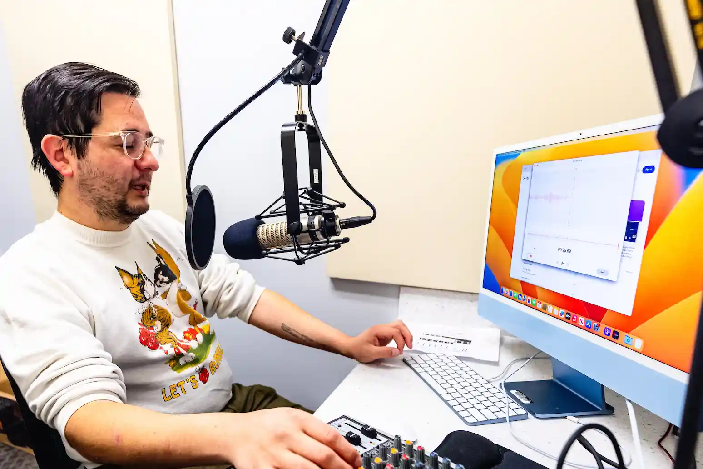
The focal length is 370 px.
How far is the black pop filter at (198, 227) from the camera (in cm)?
59.5
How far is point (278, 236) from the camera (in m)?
0.521
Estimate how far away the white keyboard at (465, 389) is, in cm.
74.9
